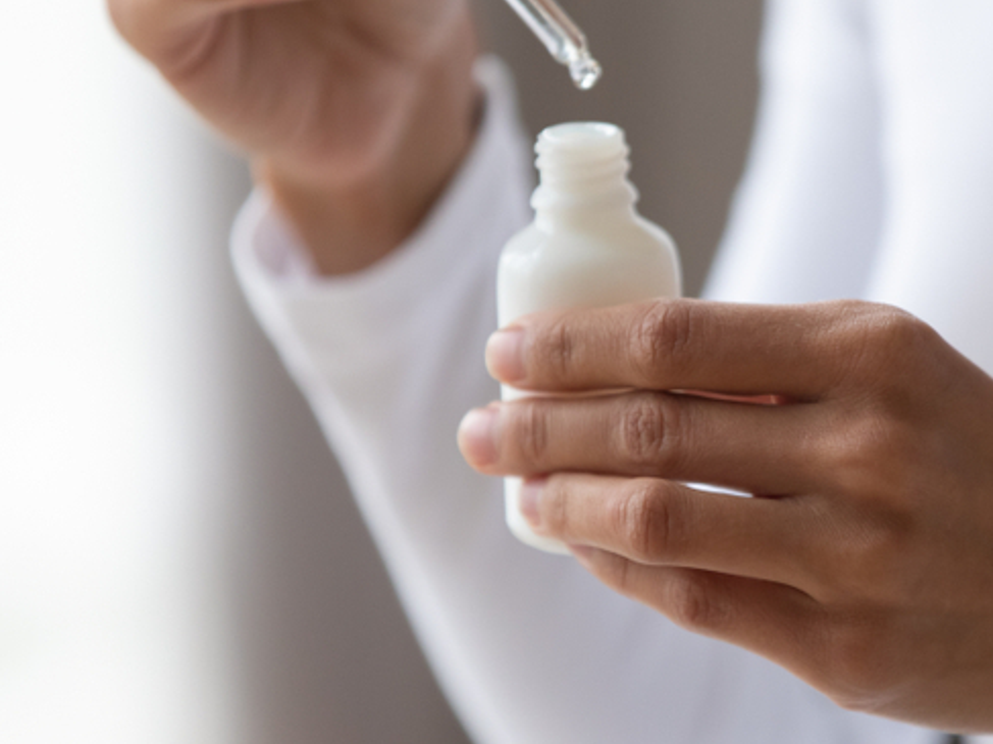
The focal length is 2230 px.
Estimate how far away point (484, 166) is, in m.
0.548
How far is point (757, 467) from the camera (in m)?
0.370
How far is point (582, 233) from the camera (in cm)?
40.3
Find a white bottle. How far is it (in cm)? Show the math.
Pixel: (580, 247)
Endpoints: (527, 541), (604, 125)
Size in pixels = sqrt((604 - 527)^2 + (541 - 125)^2) = 423 px
Real size: about 7.6 cm
Depth = focal length * real size / size in pixels = 2230 * 7.6 / 423 = 40.1 cm
